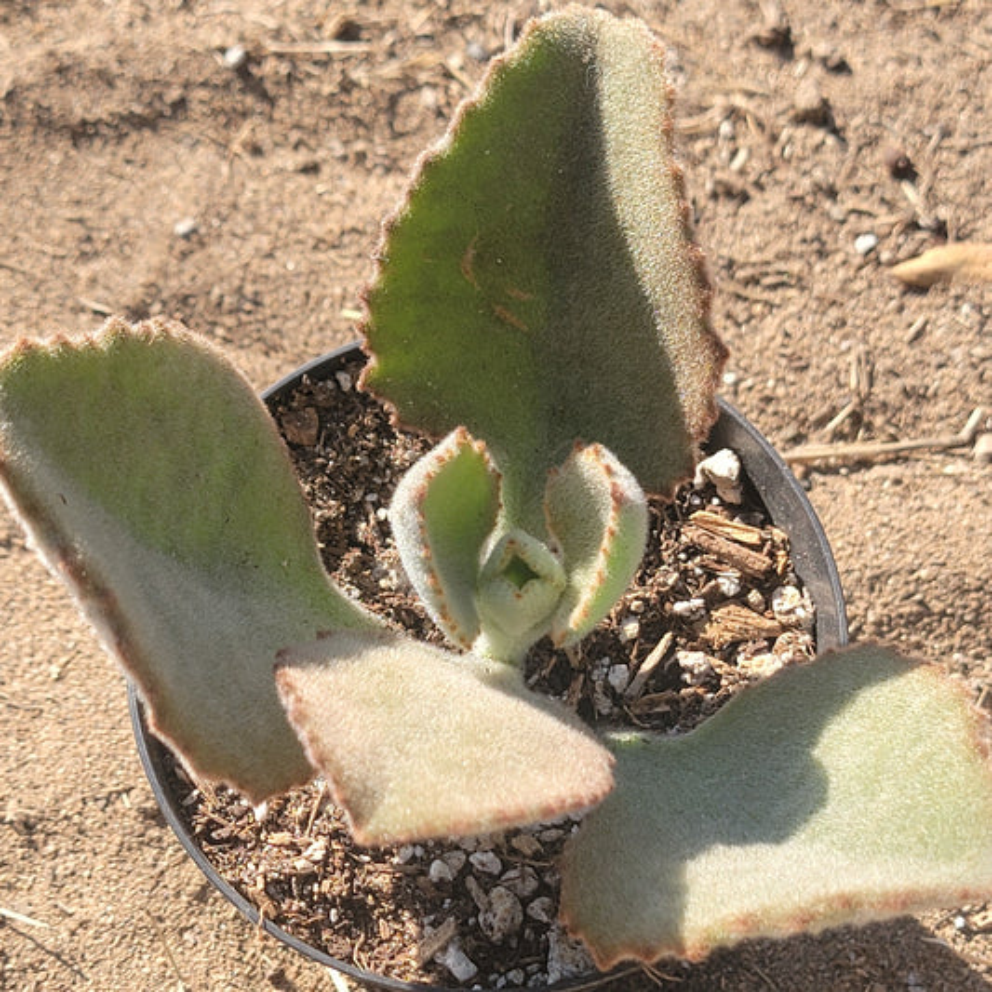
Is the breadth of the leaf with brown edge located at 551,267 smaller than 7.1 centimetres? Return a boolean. true
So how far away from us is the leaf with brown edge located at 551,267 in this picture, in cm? 25.6 centimetres
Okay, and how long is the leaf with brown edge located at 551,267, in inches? 2.7 inches
